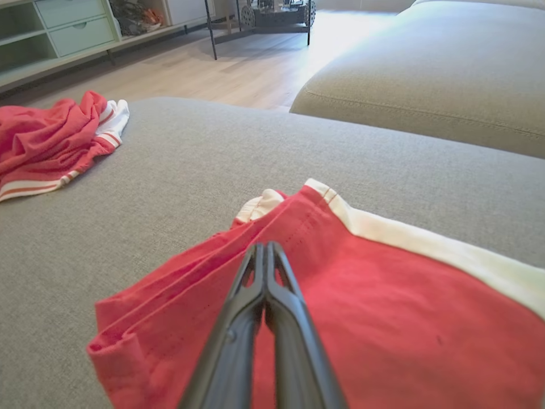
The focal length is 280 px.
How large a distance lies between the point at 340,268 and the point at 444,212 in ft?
0.357

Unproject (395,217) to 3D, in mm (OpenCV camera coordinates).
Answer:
(87, 9, 204)

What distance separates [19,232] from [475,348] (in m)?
0.313

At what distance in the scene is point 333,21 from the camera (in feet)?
7.942

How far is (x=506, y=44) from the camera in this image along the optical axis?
2.029 ft

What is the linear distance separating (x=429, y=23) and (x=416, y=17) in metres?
0.109

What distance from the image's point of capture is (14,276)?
0.190 metres

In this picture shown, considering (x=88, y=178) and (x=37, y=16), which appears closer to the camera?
(x=88, y=178)

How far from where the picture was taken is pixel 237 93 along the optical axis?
4.615 feet

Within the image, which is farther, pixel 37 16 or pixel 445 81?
pixel 37 16

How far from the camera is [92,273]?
0.185 metres

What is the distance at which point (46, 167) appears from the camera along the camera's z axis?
0.864ft

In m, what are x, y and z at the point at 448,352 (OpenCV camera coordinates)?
(0.069, 0.058, 0.111)

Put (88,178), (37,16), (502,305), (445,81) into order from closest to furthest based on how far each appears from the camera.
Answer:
1. (502,305)
2. (88,178)
3. (445,81)
4. (37,16)

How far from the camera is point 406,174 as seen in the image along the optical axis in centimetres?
24.5

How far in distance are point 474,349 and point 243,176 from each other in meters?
0.192

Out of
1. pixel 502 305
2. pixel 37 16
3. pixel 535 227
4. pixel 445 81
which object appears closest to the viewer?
pixel 502 305

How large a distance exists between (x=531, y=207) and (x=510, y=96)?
1.080ft

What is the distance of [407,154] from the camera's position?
10.73 inches

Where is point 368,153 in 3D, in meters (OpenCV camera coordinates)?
(0.093, -0.049, 0.277)

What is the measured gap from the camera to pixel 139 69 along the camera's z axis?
1.841m

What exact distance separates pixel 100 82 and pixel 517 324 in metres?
2.162

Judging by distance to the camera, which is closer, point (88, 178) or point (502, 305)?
point (502, 305)
